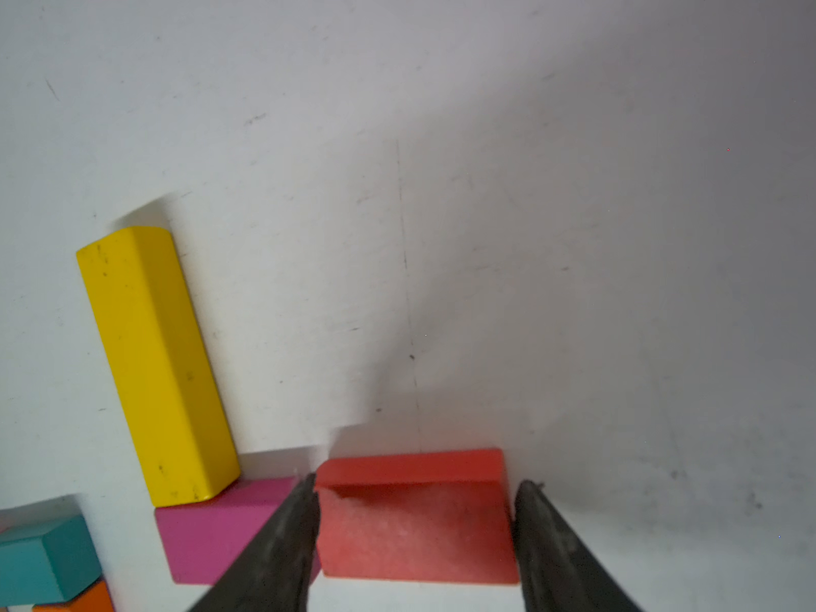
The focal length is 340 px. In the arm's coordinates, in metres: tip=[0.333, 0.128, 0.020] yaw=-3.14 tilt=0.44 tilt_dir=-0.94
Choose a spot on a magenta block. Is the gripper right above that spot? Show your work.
Magenta block: at (207, 532)
Where the gripper would land: (423, 501)
Error right in the image ≈ -0.077 m
Error up in the image ≈ -0.026 m
Image right, in the arm's axes = (cos(yaw), sin(yaw)) = (cos(-3.14), sin(-3.14)) = (-1.000, -0.002)
Image up, in the arm's axes = (-sin(yaw), cos(yaw)) = (0.002, -1.000)
Move = error right × image right + error up × image up = -0.077 × (-1.000, -0.002) + (-0.026) × (0.002, -1.000) = (0.077, 0.026) m
Goal = tip + move = (0.333, 0.128) + (0.077, 0.026) = (0.410, 0.154) m
Distance to move = √(0.077² + 0.026²) = 0.081 m
Lined up (within 0.02 m)? 0.081 ≥ 0.02, so no
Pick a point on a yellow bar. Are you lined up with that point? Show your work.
Yellow bar: at (128, 264)
Where the gripper would land: (423, 501)
Error right in the image ≈ -0.101 m
Error up in the image ≈ 0.061 m
Image right, in the arm's axes = (cos(yaw), sin(yaw)) = (cos(-3.14), sin(-3.14)) = (-1.000, -0.002)
Image up, in the arm's axes = (-sin(yaw), cos(yaw)) = (0.002, -1.000)
Move = error right × image right + error up × image up = -0.101 × (-1.000, -0.002) + 0.061 × (0.002, -1.000) = (0.101, -0.061) m
Goal = tip + move = (0.333, 0.128) + (0.101, -0.061) = (0.434, 0.067) m
Distance to move = √(0.101² + (-0.061)²) = 0.118 m
Lined up (within 0.02 m)? 0.118 ≥ 0.02, so no
